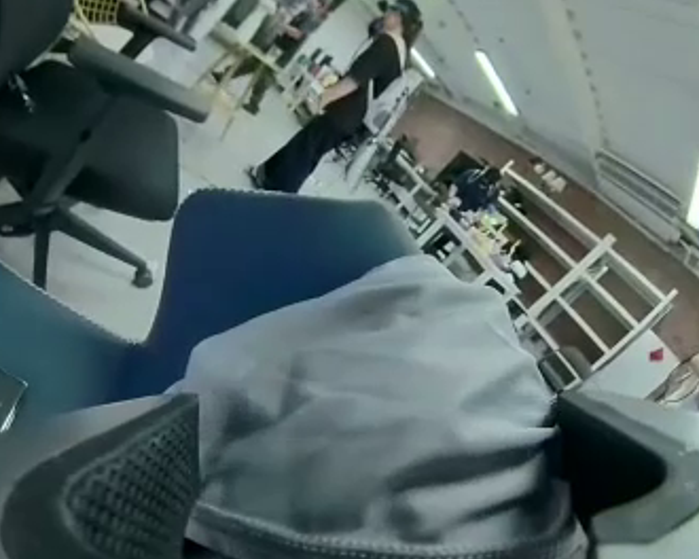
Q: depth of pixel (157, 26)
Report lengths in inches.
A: Approximately 26.8 inches.
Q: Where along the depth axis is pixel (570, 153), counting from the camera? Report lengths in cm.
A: It's roughly 379.1 centimeters from the lens.
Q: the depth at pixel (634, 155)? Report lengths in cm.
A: I'd say 275.5 centimeters.
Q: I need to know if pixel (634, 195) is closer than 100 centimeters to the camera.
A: No
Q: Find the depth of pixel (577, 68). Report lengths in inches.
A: Roughly 93.1 inches.
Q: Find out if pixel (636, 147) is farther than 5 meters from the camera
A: No
